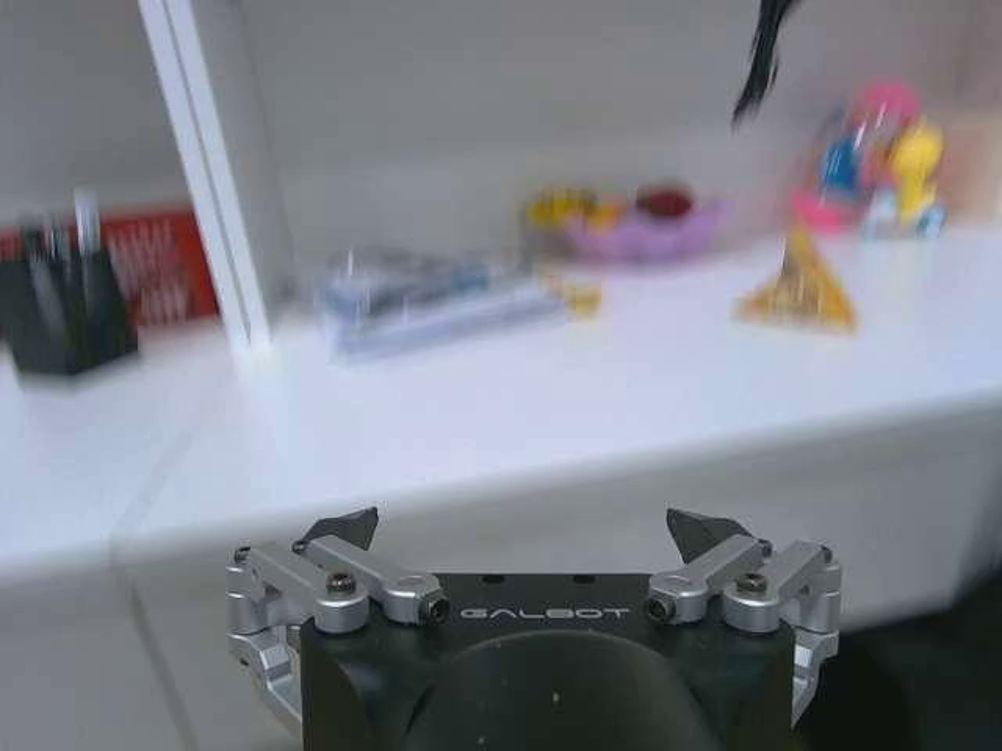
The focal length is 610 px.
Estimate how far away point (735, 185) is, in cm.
80.2
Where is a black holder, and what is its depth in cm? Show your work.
Position in the image: (64, 313)
Endpoints: (40, 249), (83, 372)
Apparent size = sqrt((83 - 40)^2 + (372 - 249)^2) = 130 px
Real size ≈ 10.0 cm
Distance = focal length * real size / apparent size = 610 * 10.0 / 130 = 46.9 cm
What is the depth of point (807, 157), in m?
0.800
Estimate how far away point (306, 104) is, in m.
0.681
